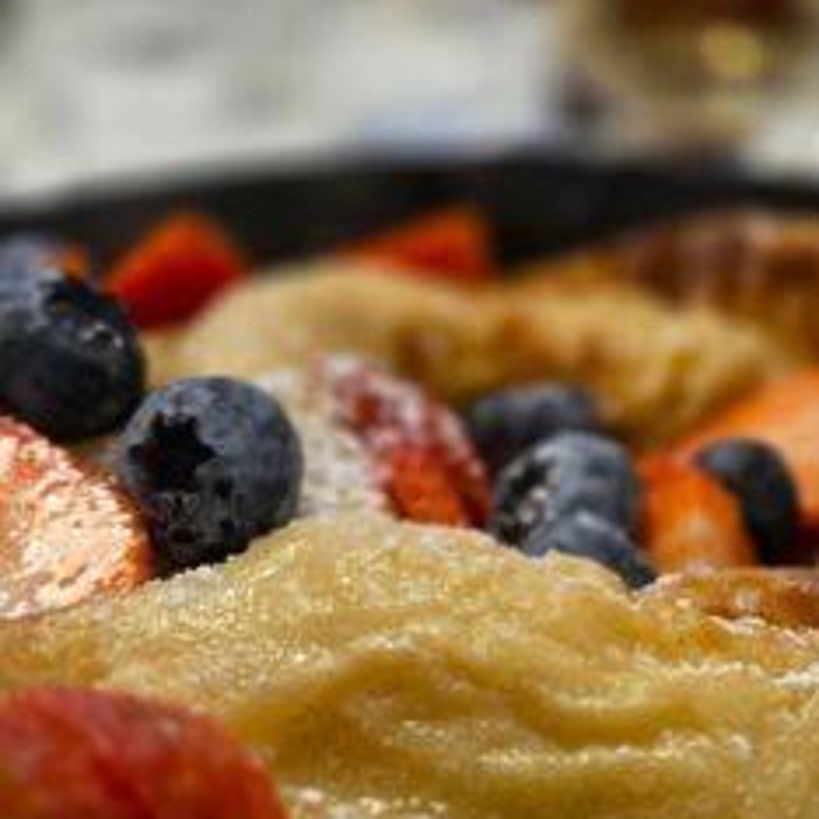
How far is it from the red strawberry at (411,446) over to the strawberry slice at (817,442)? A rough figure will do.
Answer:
approx 4 cm
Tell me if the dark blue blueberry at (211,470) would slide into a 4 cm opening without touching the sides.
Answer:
Yes.
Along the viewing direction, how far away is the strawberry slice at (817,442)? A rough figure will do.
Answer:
The camera is 33 cm from the strawberry slice at (817,442).
